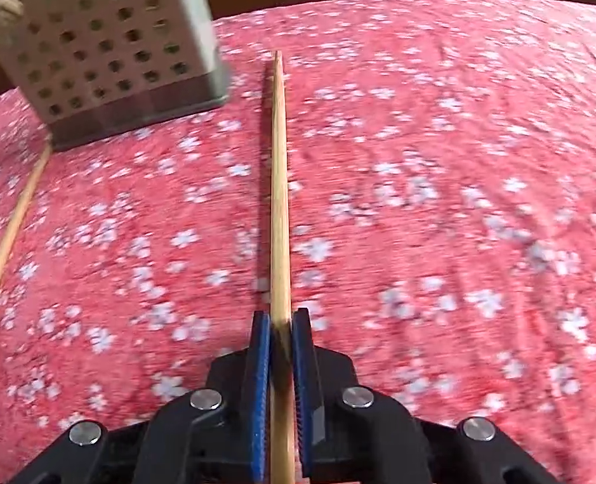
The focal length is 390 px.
Would you say the holder at (104, 47) lies more than 3 inches from where the camera is? yes
Along the viewing direction, how far away is the tablecloth at (503, 193)? 6.1 inches
is the point at (148, 85) nearer to camera compared to the point at (110, 291) no
What's the camera depth reading for the point at (576, 4)? 11.1 inches
Out of the point at (144, 182) and the point at (274, 424), which one is the farther away? the point at (144, 182)
The point at (339, 294) closer than 3 inches to the lens? no
From this vantage point, how far off is the point at (333, 7)? 11.7 inches
What is the direct line distance between the tablecloth at (503, 193) and the point at (274, 424)? 5.1 inches
